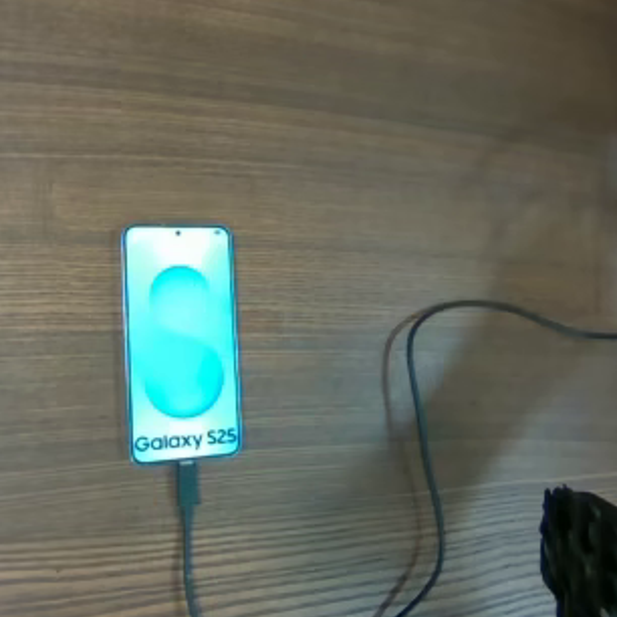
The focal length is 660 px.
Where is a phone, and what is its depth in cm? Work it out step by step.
Location: (180, 287)
Edges: (176, 227), (185, 458)
Size in pixels = √((185 - 176)² + (458 - 227)²) = 231 px
True size ≈ 14.4 cm
Depth = focal length · true size / size in pixels = 660 · 14.4 / 231 = 41.1 cm
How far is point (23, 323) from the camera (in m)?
0.38
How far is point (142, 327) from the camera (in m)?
0.40
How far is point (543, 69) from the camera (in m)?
0.55
